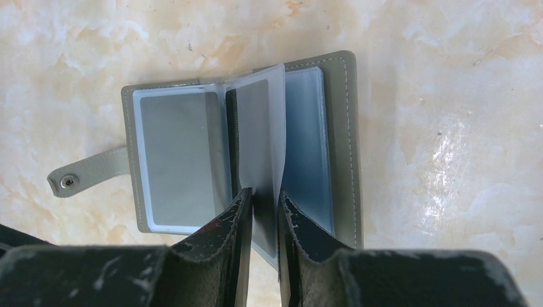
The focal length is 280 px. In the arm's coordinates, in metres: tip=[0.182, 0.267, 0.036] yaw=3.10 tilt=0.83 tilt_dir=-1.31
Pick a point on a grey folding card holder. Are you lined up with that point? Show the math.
Grey folding card holder: pixel (255, 130)
Where the gripper would land if lowered vertically: (264, 193)
Gap right in the picture ~ -0.005 m
Gap up in the picture ~ 0.033 m
Picture right, in the arm's axes = (cos(yaw), sin(yaw)) = (cos(3.10), sin(3.10)) = (-0.999, 0.042)
Picture up, in the arm's axes = (-sin(yaw), cos(yaw)) = (-0.042, -0.999)
Move = gap right * picture right + gap up * picture up = -0.005 * (-0.999, 0.042) + 0.033 * (-0.042, -0.999) = (0.004, -0.033) m
Target = tip + move = (0.182, 0.267) + (0.004, -0.033) = (0.186, 0.234) m
Distance to move = sqrt(0.004**2 + (-0.033)**2) = 0.033 m
Lined up (within 0.02 m)? 0.033 >= 0.02, so no
